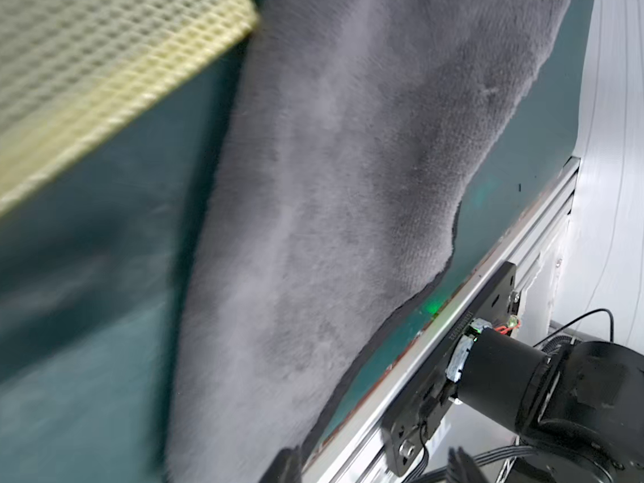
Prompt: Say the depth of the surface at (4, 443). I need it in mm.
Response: 109 millimeters

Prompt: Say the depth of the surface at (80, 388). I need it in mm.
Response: 118 millimeters

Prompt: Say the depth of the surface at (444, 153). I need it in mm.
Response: 151 millimeters

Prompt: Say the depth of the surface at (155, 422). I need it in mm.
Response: 136 millimeters

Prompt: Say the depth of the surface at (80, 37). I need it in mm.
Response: 97 millimeters

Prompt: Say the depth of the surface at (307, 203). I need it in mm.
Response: 142 millimeters

